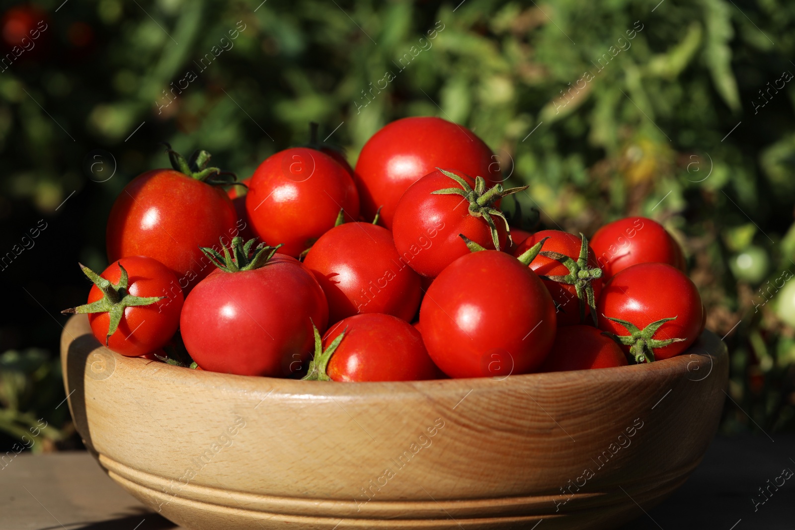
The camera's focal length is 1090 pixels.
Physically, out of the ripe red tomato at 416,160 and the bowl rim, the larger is the bowl rim.
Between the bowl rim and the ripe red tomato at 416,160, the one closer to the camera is the bowl rim.
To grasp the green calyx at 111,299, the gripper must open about 4 cm.
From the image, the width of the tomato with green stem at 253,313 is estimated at 6 cm.
